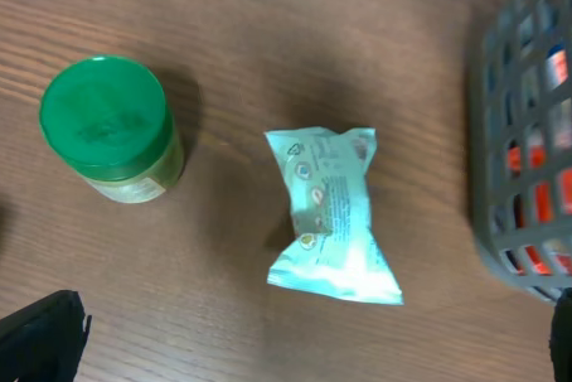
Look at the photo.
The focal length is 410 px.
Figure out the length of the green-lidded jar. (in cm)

9 centimeters

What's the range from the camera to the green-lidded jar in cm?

22 centimeters

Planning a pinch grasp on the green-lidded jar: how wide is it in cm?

6 centimeters

